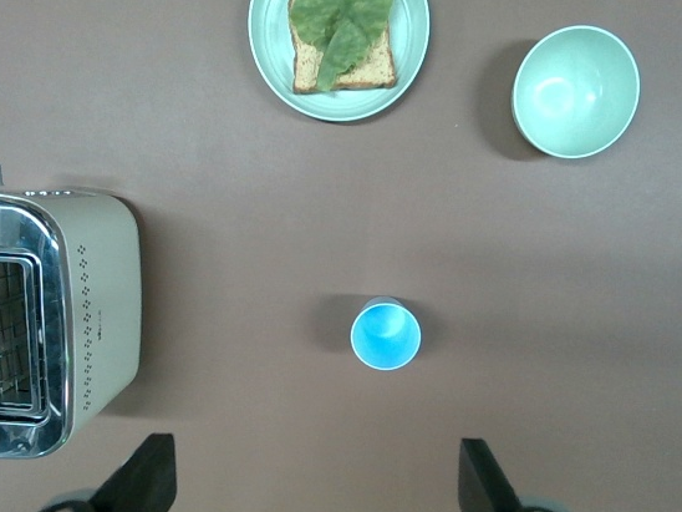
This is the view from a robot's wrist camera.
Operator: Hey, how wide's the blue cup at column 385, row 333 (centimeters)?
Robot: 8.5 centimeters
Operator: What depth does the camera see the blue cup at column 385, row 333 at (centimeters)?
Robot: 59.7 centimeters
